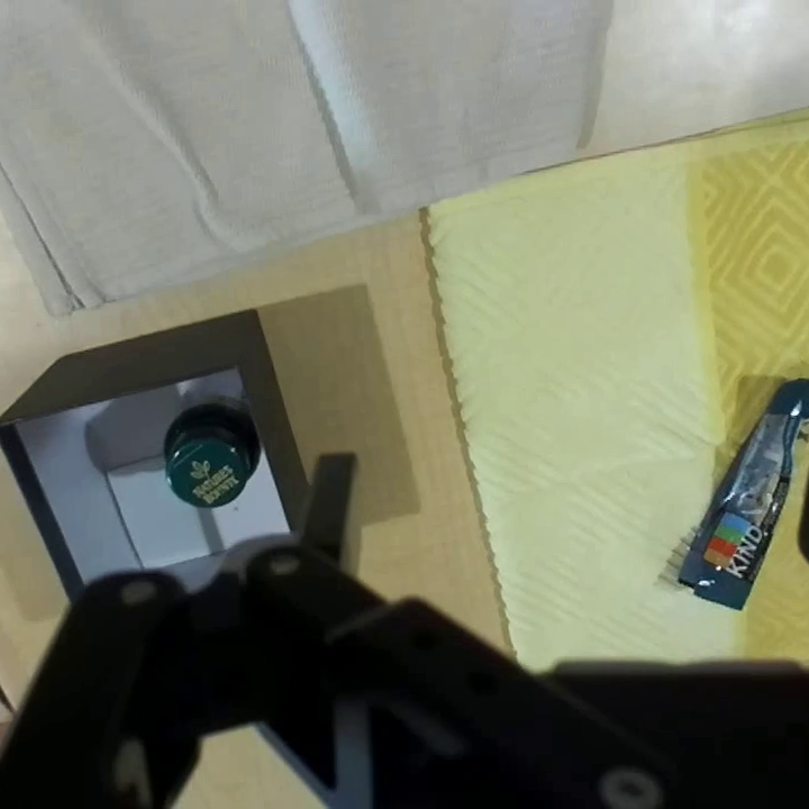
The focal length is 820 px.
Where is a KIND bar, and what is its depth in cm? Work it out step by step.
Location: (748, 507)
Edges: (705, 599), (799, 379)
Apparent size = sqrt((799 - 705)^2 + (599 - 379)^2) = 239 px
Physical size ≈ 15.9 cm
Depth = focal length * physical size / apparent size = 820 * 15.9 / 239 = 54.6 cm
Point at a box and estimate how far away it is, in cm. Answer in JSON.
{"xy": [156, 353], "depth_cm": 44.9}
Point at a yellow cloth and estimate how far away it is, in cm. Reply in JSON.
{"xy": [583, 393], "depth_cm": 53.0}
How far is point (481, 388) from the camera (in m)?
0.520
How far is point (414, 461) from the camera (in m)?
0.542
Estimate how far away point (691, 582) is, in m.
0.570
